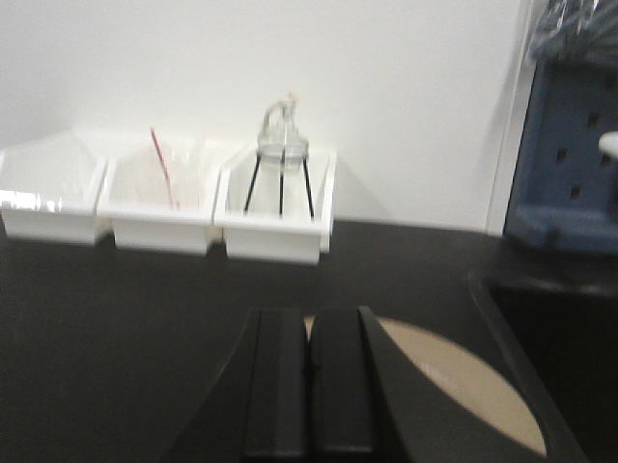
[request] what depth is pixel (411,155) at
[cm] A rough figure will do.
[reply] It's about 82 cm away.
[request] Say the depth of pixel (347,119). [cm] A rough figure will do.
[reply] It's 81 cm away.
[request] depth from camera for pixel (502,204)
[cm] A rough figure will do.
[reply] 82 cm from the camera.
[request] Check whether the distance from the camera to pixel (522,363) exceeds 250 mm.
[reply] Yes
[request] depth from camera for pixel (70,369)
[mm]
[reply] Pixel (70,369) sits about 421 mm away.
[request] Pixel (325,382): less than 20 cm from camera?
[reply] Yes
